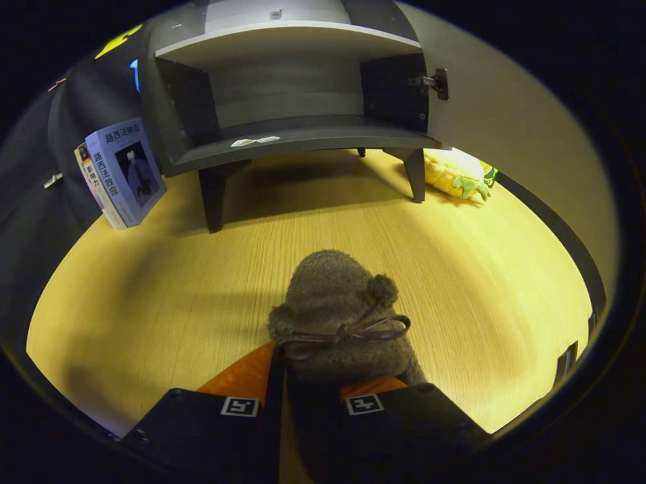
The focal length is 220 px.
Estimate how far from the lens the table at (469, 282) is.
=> ~20.5 centimeters
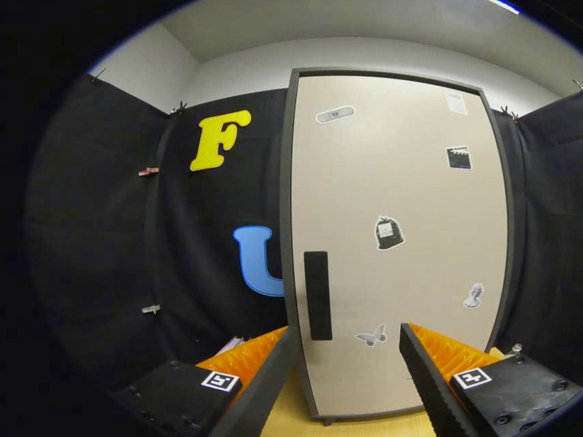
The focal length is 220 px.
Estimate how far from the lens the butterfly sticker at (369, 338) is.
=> ~27.3 centimeters
